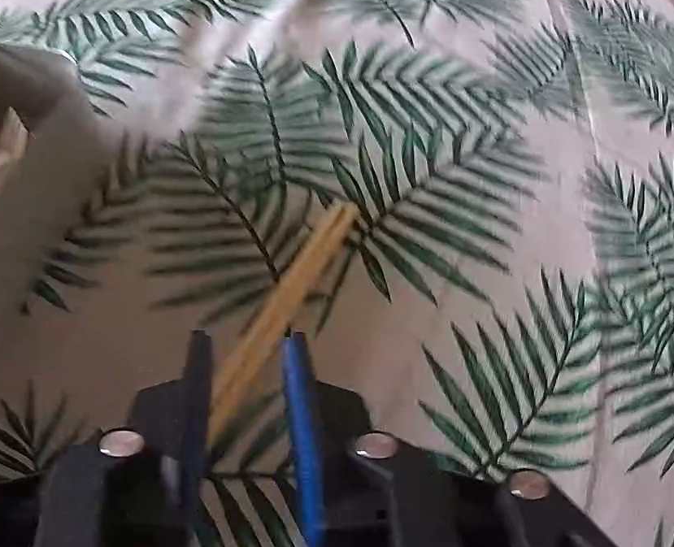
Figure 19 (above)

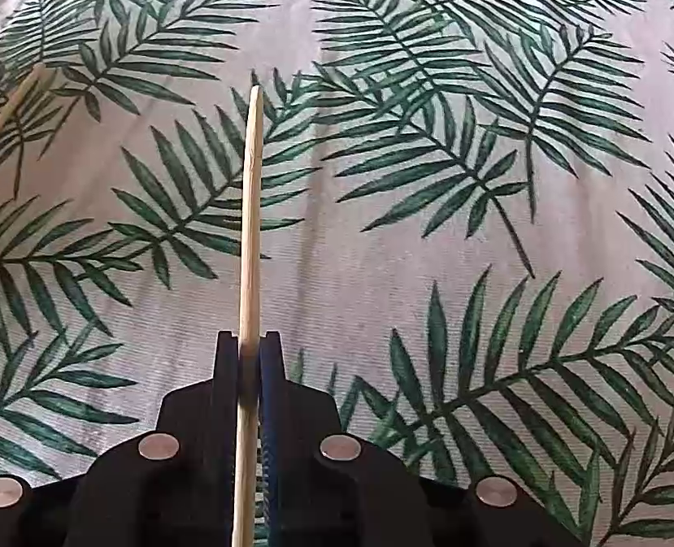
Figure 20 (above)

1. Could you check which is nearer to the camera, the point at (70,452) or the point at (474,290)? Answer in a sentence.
Comparing how far the point at (70,452) and the point at (474,290) are from the camera, the nearer is the point at (70,452).
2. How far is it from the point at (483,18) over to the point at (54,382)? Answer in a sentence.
In the real scene, the point at (483,18) and the point at (54,382) are separated by 259 millimetres, point to point.
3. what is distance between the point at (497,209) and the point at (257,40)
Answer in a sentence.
The distance separating the point at (497,209) and the point at (257,40) is roughly 140 millimetres.
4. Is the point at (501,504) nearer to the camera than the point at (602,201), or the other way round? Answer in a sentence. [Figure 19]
Looking at the point at (602,201) and the point at (501,504), what sits nearer the lens is the point at (501,504).
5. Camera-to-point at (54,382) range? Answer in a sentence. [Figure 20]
The picture puts the point at (54,382) at a depth of 145 millimetres.
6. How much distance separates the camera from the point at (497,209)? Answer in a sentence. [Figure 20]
From where the picture was taken, the point at (497,209) is about 179 millimetres away.
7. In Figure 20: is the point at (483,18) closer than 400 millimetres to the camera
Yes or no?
yes
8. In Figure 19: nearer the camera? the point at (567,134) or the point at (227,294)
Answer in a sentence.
Of the point at (567,134) and the point at (227,294), the camera is closer to the point at (227,294).
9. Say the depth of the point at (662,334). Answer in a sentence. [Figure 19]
By my estimate, the point at (662,334) is 203 millimetres from the camera.
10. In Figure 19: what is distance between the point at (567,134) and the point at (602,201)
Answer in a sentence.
The distance from the point at (567,134) to the point at (602,201) is 47 millimetres.
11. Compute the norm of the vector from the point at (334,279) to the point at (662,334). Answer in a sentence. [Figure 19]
The point at (662,334) lies at a distance from the point at (334,279) of about 162 millimetres.
